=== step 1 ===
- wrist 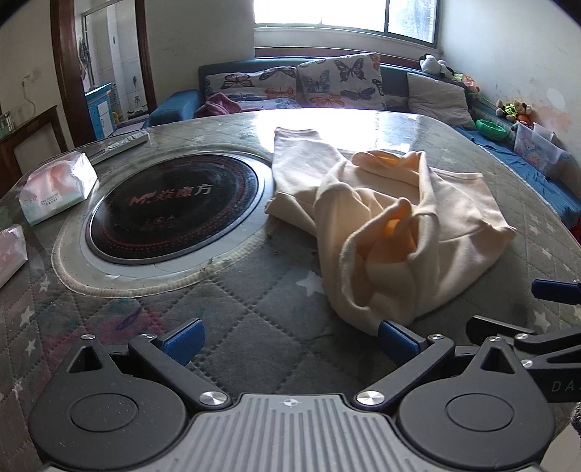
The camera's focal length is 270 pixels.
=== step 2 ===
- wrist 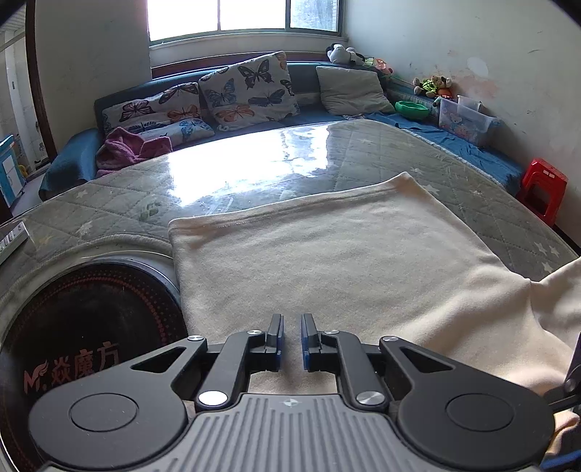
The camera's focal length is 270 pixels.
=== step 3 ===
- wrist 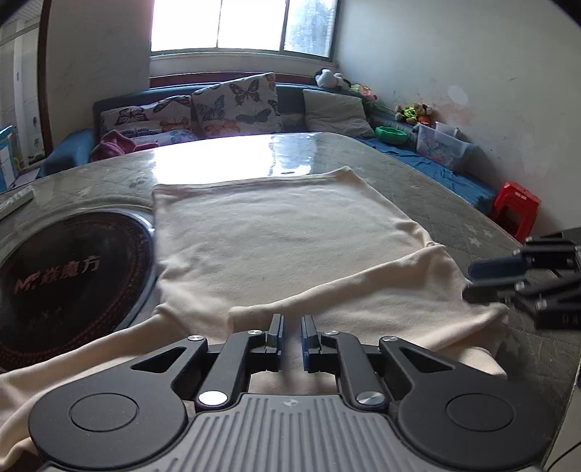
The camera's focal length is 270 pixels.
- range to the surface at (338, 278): 21.9 centimeters.
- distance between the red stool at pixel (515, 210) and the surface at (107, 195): 189.8 centimeters.
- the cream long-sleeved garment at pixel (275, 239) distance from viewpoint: 25.2 centimeters.
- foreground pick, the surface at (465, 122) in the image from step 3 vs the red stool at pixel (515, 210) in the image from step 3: The red stool at pixel (515, 210) in the image from step 3.
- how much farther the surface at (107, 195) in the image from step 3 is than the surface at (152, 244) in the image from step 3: 6.5 centimeters.
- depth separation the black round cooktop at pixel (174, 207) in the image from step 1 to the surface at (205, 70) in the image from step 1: 117.2 centimeters.
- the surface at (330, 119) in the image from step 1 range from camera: 50.5 centimeters.
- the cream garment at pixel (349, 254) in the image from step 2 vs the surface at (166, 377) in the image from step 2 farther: The cream garment at pixel (349, 254) in the image from step 2.
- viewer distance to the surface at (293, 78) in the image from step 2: 162.3 centimeters.
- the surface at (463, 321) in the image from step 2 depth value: 17.1 centimeters.
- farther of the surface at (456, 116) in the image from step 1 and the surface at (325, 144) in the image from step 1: The surface at (456, 116) in the image from step 1.
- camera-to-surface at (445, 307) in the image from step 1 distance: 18.8 centimeters.
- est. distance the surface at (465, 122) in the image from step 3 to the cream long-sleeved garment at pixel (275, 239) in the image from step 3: 217.9 centimeters.
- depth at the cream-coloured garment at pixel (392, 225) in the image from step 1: 18.6 centimeters.
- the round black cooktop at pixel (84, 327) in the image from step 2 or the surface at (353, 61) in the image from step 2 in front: The round black cooktop at pixel (84, 327) in the image from step 2.
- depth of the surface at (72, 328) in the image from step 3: 15.2 centimeters.
